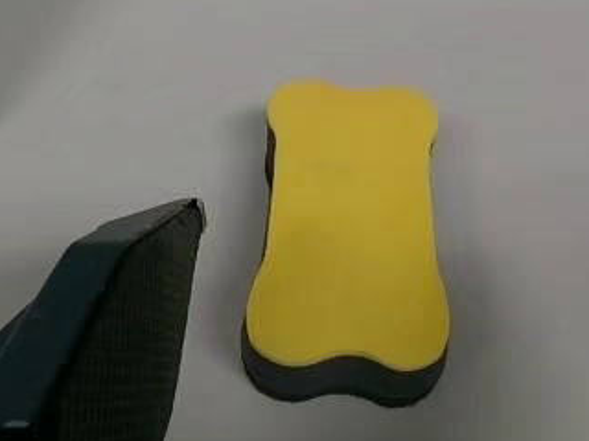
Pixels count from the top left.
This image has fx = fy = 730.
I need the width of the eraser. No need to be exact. 31 millimeters
